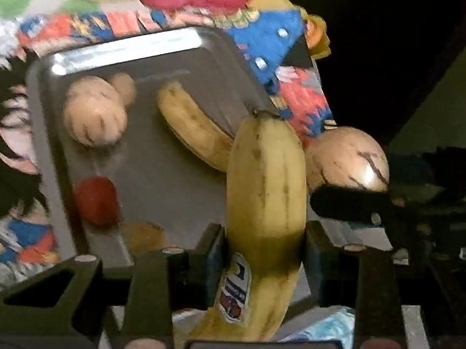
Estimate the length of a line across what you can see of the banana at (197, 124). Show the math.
Actual span ~ 2.8 cm
Edge pixels: (180, 140), (207, 116)
Span in the image = sqrt((207 - 180)**2 + (140 - 116)**2) = 36 px
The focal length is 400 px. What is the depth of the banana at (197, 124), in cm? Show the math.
Depth = focal length * actual span / span in the image = 400 * 2.8 / 36 = 31.1 cm
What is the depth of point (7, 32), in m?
0.34
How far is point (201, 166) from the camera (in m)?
0.31
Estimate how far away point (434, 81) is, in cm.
87.5
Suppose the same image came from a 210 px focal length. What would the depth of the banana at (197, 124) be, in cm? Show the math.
Depth = focal length * actual span / span in the image = 210 * 2.8 / 36 = 16.3 cm
